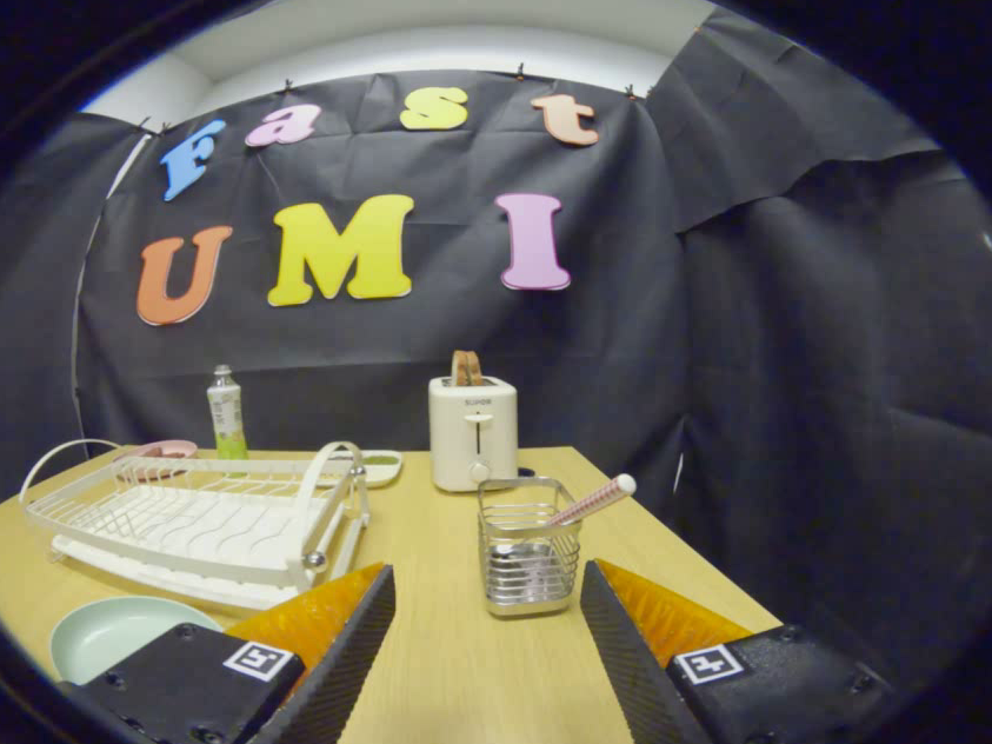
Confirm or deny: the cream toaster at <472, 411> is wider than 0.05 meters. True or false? true
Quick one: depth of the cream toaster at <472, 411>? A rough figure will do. 49 centimeters
